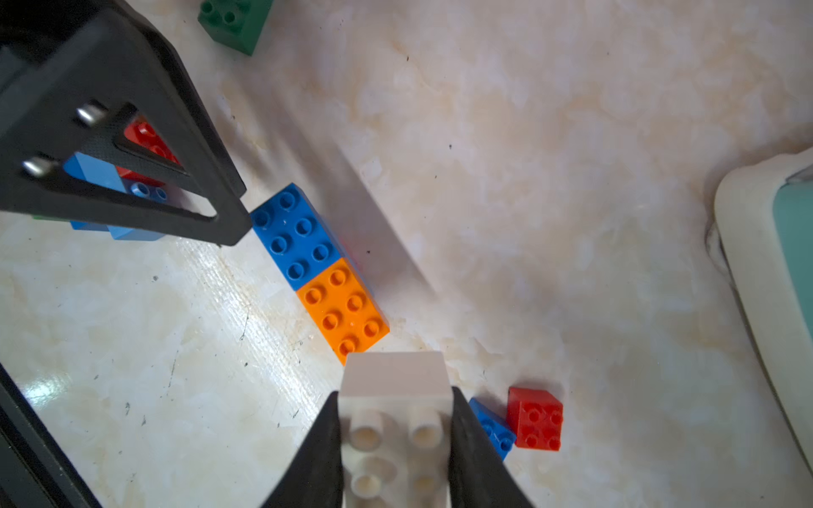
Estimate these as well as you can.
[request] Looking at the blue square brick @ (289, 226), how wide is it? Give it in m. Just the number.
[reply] 0.032
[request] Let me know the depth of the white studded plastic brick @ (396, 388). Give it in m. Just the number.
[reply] 0.080
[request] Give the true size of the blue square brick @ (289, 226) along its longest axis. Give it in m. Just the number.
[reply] 0.047
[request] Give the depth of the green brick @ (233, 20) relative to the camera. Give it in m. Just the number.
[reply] 0.203
